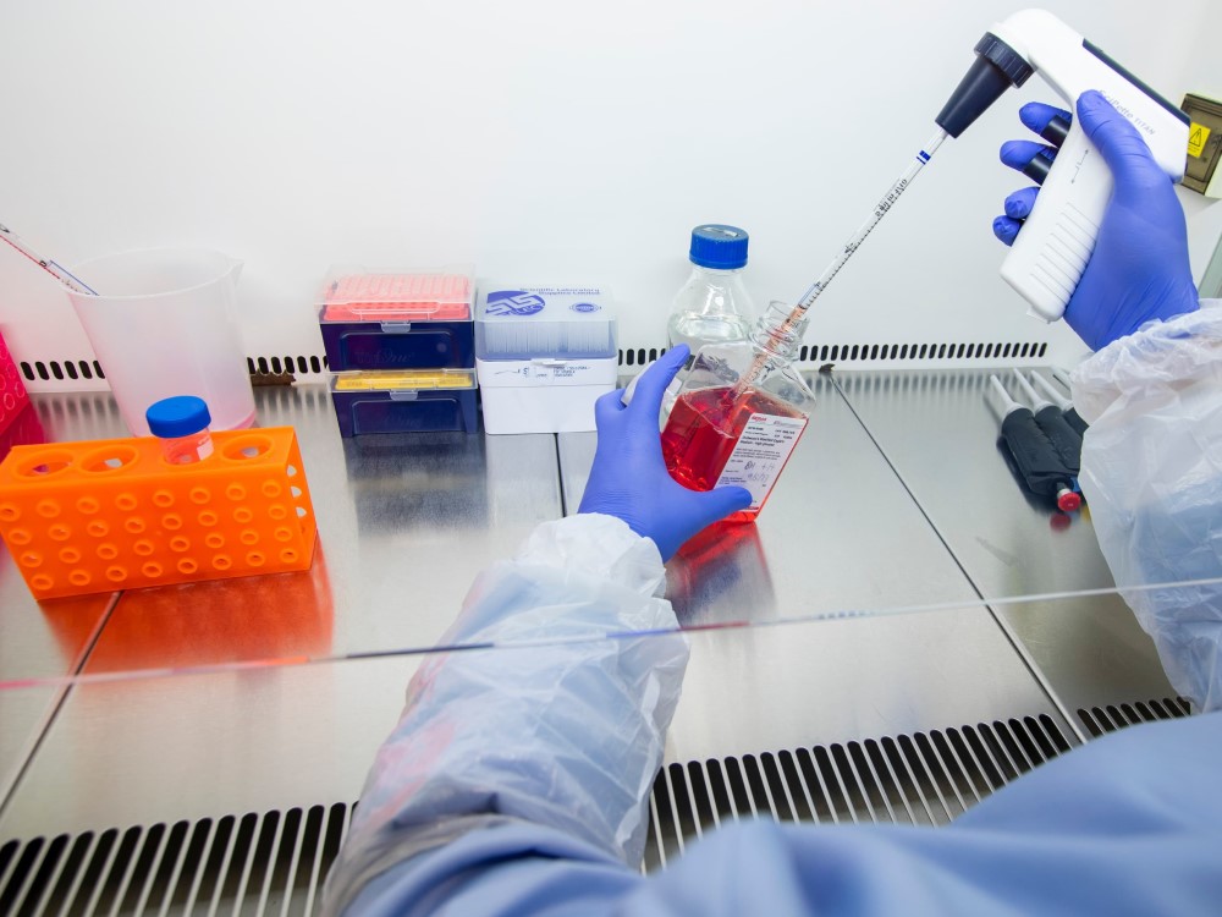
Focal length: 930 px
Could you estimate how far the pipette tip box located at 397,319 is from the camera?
About 64.6 cm.

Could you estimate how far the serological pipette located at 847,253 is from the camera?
About 65.3 cm.

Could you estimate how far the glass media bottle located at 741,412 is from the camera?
About 60.5 cm.

